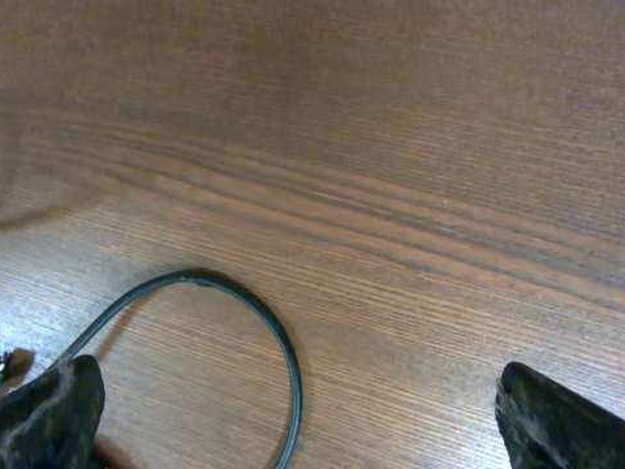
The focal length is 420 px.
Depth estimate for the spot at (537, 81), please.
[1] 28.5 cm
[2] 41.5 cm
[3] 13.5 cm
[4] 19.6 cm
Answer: 4
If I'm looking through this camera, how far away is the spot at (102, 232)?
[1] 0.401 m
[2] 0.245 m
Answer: 2
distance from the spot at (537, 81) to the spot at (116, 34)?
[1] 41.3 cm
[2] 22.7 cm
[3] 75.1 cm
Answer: 2
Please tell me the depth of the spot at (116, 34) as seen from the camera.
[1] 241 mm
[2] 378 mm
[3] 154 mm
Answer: 1
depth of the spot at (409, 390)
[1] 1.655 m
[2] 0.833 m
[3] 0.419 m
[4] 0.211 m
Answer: 4
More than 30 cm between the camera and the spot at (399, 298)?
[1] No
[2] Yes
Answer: 1
